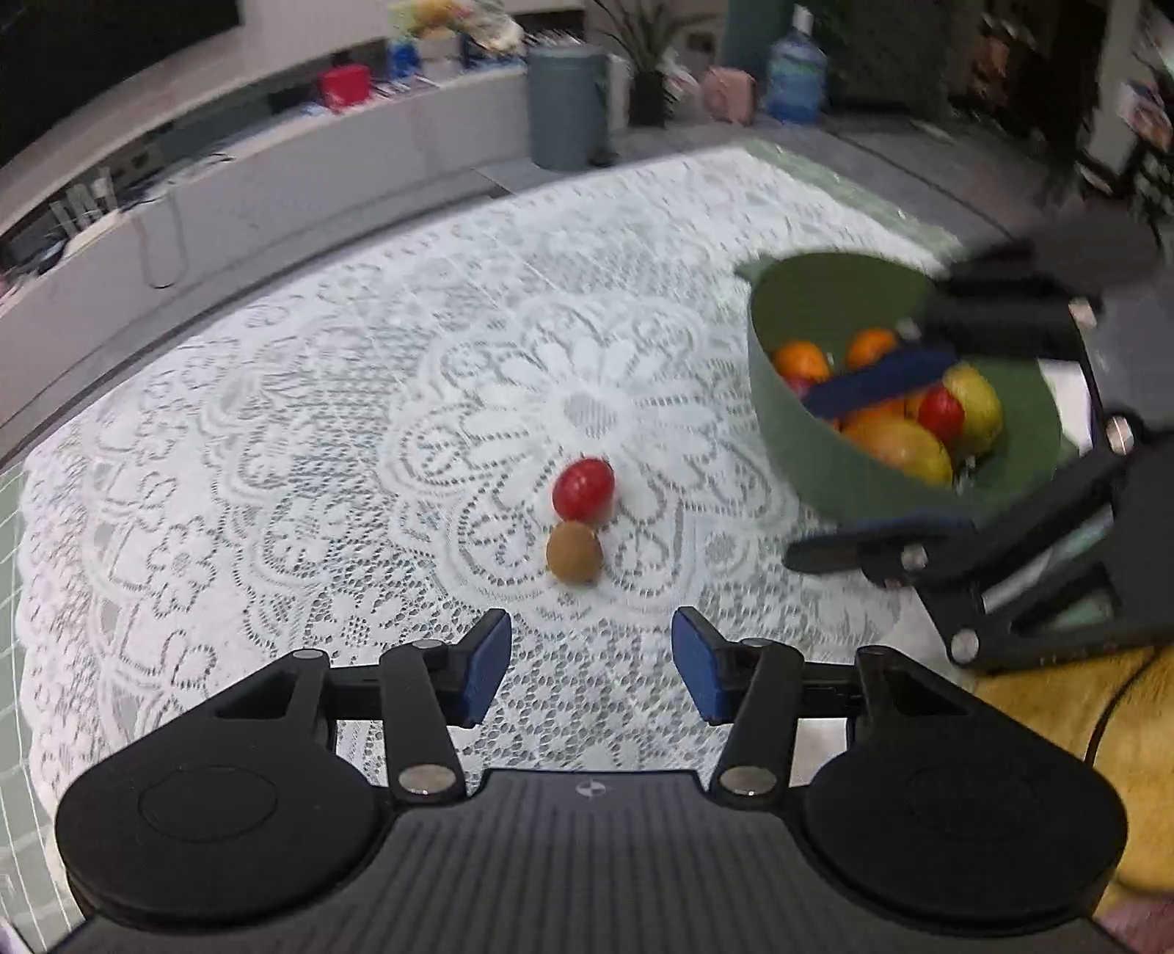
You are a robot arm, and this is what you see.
Question: If the two vertical halves of the frame changed places, would the part of the green fruit-filled bowl located at (821, 296) be found to the right of the centre line?
Answer: No

Question: Does the green fruit-filled bowl located at (821, 296) appear somewhere other than left of the photo's centre?
Answer: Yes

